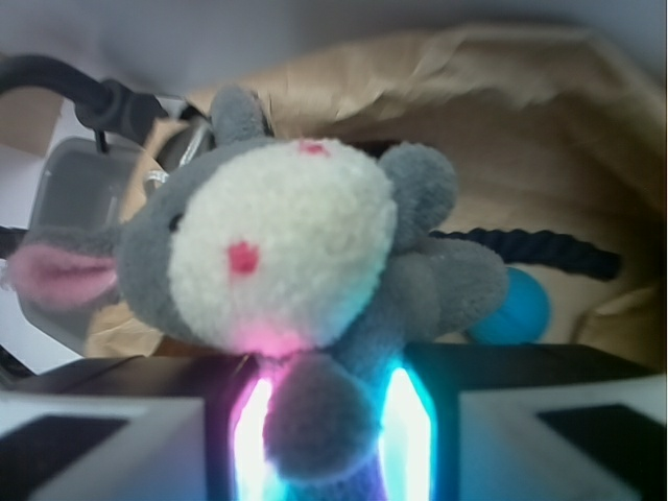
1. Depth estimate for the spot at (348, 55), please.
~9.8 cm
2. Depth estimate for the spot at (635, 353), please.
~15.3 cm
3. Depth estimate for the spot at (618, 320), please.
~15.6 cm
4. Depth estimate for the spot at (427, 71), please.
~9.5 cm
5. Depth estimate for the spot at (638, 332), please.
~15.2 cm
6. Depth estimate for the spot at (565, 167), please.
~15.4 cm
